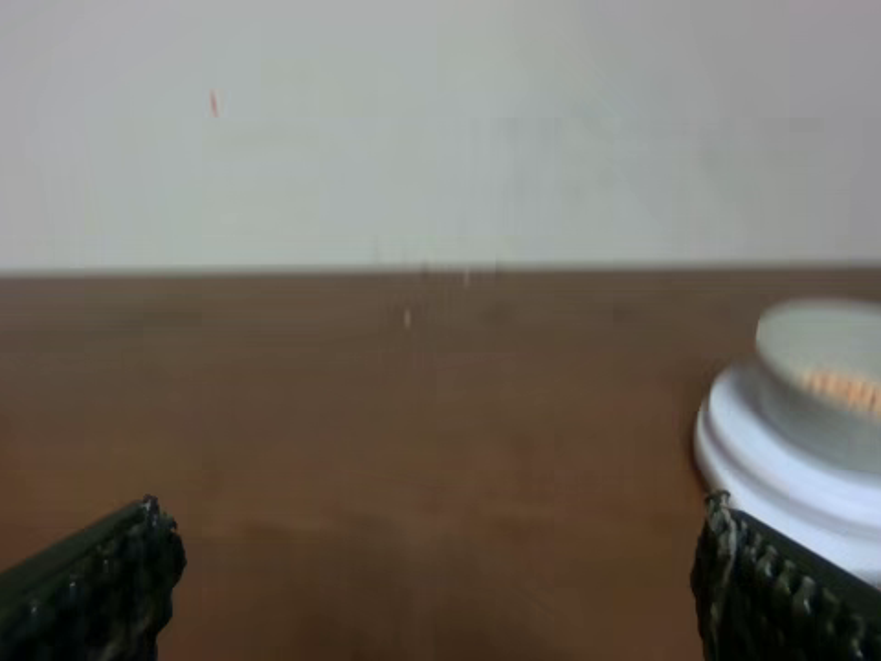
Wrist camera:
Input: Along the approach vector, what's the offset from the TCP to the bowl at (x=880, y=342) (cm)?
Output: 24.0 centimeters
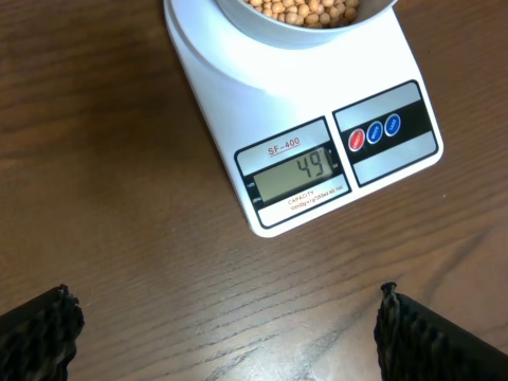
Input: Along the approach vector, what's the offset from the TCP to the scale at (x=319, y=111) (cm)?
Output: 15.8 centimeters
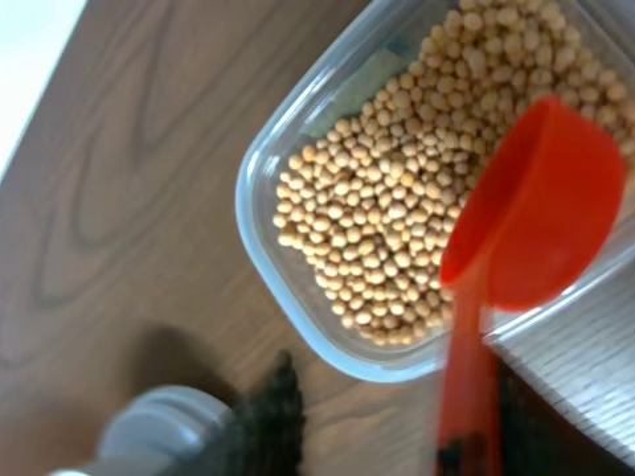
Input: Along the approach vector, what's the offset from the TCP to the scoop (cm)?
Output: 4.0 centimeters
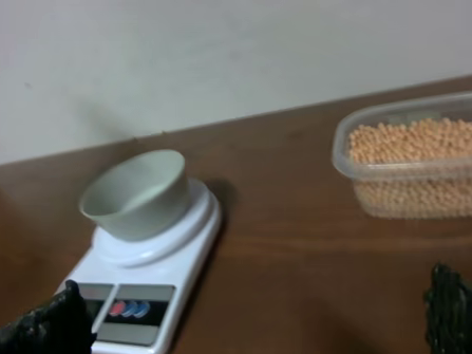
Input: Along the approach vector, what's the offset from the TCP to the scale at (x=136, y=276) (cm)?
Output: 20.2 centimeters
